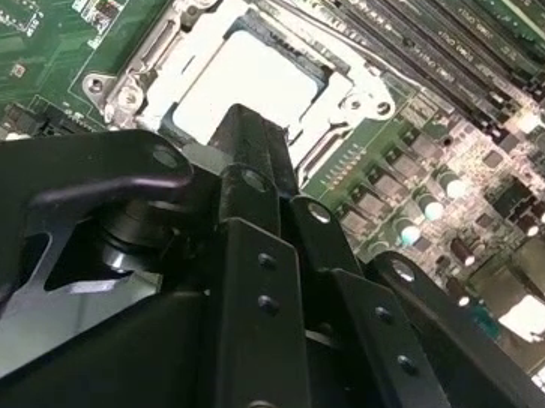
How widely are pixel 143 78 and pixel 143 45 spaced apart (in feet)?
0.040

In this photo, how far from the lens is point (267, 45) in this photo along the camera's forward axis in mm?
208

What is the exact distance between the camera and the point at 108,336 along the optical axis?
74 mm

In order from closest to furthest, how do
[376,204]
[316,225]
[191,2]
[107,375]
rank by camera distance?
[107,375], [316,225], [191,2], [376,204]

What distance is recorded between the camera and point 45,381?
0.209 ft

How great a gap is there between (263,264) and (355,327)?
0.017m

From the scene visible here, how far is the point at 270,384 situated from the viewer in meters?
0.071

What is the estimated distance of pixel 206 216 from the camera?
11.3 centimetres

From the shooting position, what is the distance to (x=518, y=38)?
0.220m

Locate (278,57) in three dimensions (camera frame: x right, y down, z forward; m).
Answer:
(0.002, -0.052, 0.211)

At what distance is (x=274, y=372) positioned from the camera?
0.073 m

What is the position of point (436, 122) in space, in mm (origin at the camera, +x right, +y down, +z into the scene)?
(64, -33, 243)

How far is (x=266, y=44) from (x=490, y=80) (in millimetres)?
90

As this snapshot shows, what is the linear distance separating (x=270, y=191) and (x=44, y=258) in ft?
0.163

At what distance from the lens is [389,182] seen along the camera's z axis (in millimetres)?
246

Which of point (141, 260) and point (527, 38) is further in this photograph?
point (527, 38)

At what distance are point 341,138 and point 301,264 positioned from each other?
0.130 m

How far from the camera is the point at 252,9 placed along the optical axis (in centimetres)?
20.6

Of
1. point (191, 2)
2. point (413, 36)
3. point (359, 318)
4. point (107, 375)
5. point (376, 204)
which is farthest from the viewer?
point (376, 204)

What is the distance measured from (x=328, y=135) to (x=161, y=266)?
0.132m

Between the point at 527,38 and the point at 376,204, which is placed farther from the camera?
the point at 376,204

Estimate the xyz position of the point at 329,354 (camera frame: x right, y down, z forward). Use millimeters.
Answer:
(8, 23, 92)

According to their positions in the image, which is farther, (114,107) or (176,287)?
(114,107)
